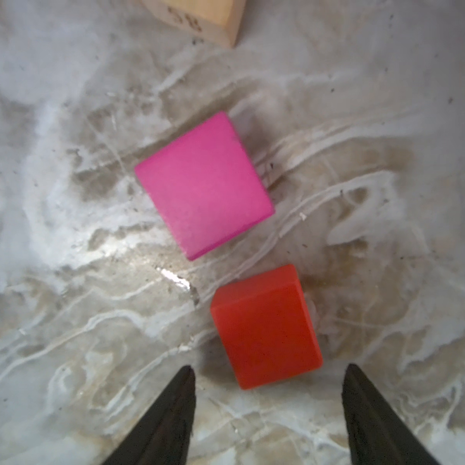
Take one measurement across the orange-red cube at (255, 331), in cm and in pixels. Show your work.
True size ≈ 2.9 cm
Opposite edges: (223, 342), (308, 314)
Apparent size = √((308 − 223)² + (342 − 314)²) = 89 px
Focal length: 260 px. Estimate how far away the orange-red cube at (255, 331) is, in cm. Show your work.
Depth = focal length × true size / apparent size = 260 × 2.9 / 89 = 8.5 cm
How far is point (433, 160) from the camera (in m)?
0.09
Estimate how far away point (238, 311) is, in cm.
8.2
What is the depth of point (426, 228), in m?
0.09
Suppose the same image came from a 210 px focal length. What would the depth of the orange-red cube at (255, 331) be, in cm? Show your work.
Depth = focal length × true size / apparent size = 210 × 2.9 / 89 = 6.8 cm
